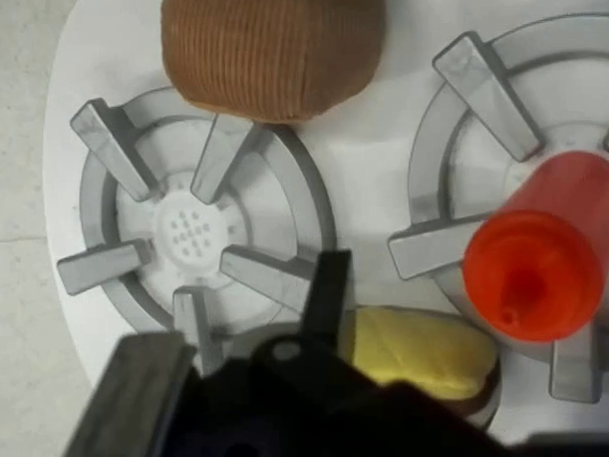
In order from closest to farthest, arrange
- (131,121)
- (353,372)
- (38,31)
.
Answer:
(353,372), (131,121), (38,31)

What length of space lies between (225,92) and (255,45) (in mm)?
22

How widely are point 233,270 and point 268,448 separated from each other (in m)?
0.196

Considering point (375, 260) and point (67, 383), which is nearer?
point (375, 260)

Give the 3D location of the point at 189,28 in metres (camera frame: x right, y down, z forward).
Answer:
(-0.036, -0.064, 0.239)

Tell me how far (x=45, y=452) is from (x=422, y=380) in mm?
1079

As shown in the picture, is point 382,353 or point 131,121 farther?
point 131,121

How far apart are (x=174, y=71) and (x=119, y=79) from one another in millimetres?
110

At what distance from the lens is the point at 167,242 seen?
0.344m

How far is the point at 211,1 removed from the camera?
0.763 ft

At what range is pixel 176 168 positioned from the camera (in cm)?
33.5

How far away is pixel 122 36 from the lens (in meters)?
0.346

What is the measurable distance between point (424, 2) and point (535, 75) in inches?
2.09

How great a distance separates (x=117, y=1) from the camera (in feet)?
1.127

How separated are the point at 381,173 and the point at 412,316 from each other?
0.060 meters

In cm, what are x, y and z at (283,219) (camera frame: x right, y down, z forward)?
(-0.8, -0.4, 31.7)

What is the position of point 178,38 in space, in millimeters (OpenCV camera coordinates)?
(-40, -62, 244)

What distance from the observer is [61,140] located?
1.245 feet

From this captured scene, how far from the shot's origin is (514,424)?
0.292 m

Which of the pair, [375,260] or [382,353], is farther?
[375,260]

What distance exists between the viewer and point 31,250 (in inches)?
43.84

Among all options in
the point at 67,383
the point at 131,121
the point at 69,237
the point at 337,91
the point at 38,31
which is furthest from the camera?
the point at 67,383

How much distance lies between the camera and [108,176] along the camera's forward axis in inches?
14.13
